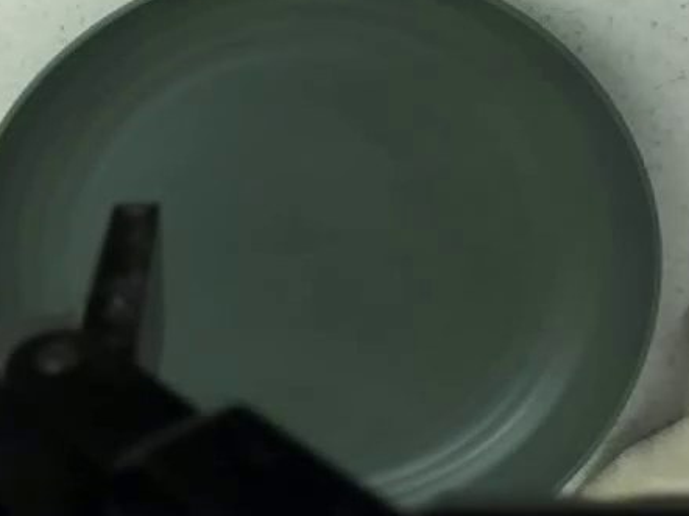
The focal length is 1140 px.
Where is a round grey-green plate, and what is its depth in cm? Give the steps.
Pixel: (373, 144)
Edge pixels: (24, 94), (651, 323)
Apparent size = sqrt((651 - 24)**2 + (323 - 94)**2) = 668 px
Real size ~ 24.4 cm
Depth = focal length * real size / apparent size = 1140 * 24.4 / 668 = 41.6 cm
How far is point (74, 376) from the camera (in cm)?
11.2
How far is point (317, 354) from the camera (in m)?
0.452
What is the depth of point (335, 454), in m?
0.466
